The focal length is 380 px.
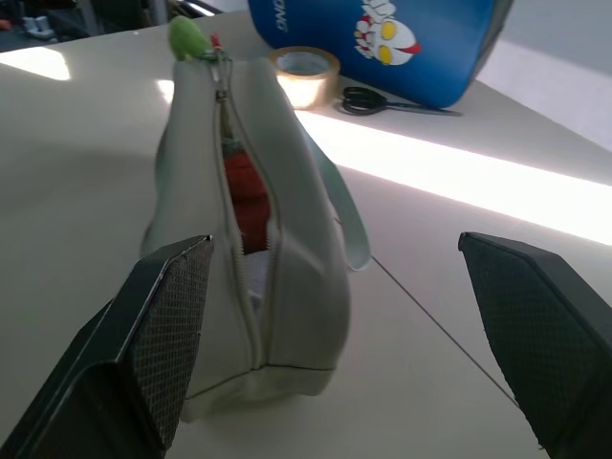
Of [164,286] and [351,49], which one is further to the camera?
[351,49]

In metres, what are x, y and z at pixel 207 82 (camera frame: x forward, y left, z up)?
(0.237, 0.059, 0.092)

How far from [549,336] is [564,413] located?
0.01m

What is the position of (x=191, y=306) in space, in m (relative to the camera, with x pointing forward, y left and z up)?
(0.084, 0.024, -0.017)

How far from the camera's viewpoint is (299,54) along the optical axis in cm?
54.0

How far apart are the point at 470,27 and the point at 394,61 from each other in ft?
0.36

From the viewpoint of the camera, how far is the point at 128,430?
2.43 inches

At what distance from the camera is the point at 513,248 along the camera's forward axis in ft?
0.27

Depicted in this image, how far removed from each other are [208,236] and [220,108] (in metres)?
0.15

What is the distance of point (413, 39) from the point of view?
0.49 metres

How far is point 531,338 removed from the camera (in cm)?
7.1

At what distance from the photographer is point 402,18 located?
477mm

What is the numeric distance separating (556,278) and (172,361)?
0.07 metres

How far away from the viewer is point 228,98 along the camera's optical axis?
0.23m

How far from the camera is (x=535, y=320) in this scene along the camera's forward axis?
0.07 meters

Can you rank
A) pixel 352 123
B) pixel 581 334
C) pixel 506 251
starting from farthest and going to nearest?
pixel 352 123 > pixel 506 251 > pixel 581 334

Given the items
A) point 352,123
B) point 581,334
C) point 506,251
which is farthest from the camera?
point 352,123

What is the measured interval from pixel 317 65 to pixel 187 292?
1.725ft

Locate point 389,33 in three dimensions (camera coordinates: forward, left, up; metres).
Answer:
(0.499, -0.118, 0.260)

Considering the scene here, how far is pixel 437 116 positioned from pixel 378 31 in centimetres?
14.8

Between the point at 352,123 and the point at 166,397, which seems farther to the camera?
the point at 352,123

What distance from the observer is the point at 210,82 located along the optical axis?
0.24m

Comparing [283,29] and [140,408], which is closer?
[140,408]
